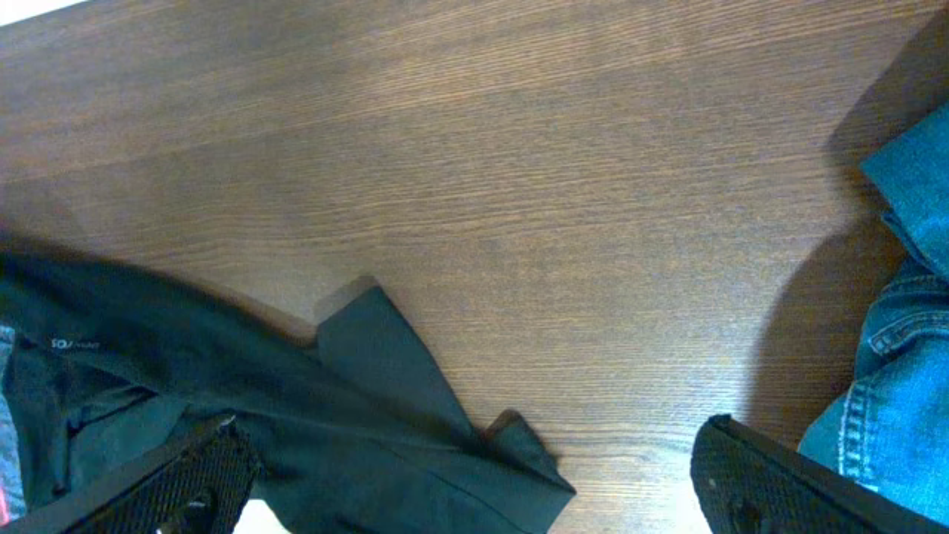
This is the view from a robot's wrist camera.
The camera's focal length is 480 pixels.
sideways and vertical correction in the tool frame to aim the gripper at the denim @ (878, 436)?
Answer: It's 21.4 centimeters to the right and 11.5 centimeters down.
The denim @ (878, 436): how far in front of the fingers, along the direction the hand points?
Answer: Close to 12.0 centimeters.
